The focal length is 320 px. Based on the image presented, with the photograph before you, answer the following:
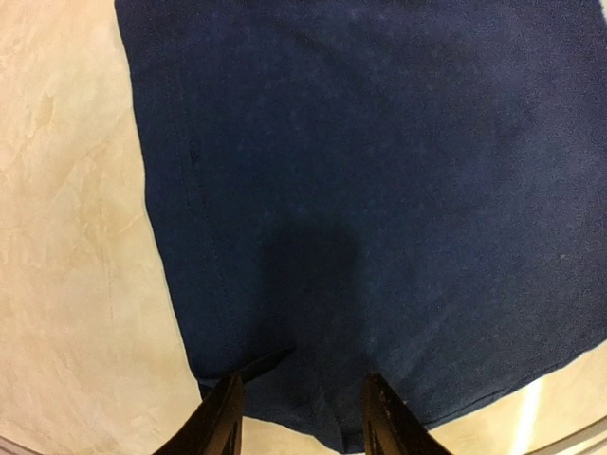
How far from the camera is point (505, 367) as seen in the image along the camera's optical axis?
0.393 ft

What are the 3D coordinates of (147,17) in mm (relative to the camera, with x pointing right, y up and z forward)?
(-74, 99, 122)

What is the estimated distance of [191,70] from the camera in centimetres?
12.3

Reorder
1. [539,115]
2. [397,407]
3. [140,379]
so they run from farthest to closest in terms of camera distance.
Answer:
[140,379] > [539,115] > [397,407]

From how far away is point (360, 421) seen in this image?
0.128m

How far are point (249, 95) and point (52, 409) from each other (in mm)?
229

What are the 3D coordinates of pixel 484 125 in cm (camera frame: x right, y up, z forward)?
(7.5, 4.0, 11.4)

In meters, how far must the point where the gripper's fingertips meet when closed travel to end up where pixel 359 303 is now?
0.044

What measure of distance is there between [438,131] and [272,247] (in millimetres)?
80

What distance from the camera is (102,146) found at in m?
0.129

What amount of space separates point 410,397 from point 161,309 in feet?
0.387

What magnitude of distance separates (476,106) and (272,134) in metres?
0.085

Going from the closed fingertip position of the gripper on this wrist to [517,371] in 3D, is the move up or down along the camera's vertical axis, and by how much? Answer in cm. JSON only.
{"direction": "down", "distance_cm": 1.8}

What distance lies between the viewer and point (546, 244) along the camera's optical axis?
11.5 cm

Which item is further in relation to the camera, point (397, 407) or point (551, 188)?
point (551, 188)

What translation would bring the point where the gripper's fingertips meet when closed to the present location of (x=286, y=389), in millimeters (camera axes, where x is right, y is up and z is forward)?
(-7, -20, 36)

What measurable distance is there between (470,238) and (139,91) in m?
0.156

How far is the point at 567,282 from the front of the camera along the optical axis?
115 mm

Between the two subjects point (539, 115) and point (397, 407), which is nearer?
point (397, 407)

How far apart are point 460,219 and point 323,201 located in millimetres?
55

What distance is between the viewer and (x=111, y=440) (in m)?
0.143

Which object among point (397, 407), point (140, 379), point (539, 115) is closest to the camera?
point (397, 407)

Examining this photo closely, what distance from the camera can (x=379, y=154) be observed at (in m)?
0.119

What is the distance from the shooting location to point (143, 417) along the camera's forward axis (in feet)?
0.454

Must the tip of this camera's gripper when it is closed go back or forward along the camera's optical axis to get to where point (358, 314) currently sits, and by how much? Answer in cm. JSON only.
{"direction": "forward", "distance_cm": 3.2}

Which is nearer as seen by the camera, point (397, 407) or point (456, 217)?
point (397, 407)

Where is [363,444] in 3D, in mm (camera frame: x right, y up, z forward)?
(30, -105, 127)
